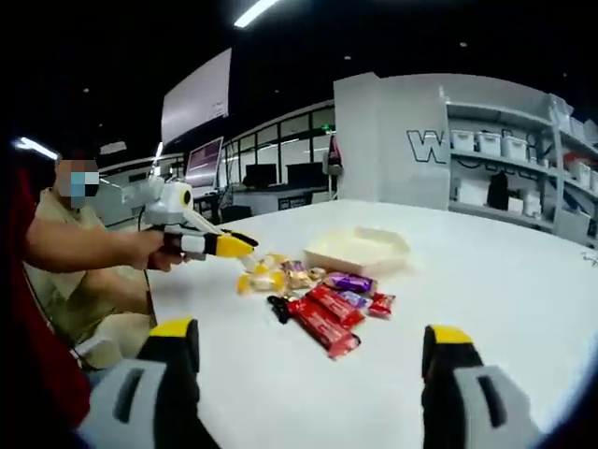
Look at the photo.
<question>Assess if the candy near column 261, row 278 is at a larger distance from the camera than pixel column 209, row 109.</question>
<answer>No.</answer>
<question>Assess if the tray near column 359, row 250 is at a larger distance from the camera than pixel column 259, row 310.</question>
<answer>Yes.</answer>
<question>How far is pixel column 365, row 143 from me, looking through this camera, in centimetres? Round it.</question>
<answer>Roughly 243 centimetres.</answer>
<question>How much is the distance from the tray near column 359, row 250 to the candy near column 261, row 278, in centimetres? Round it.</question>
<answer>Roughly 22 centimetres.</answer>
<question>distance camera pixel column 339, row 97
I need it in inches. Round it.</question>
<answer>Roughly 95 inches.</answer>
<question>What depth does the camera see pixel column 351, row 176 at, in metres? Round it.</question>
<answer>Roughly 2.68 metres.</answer>
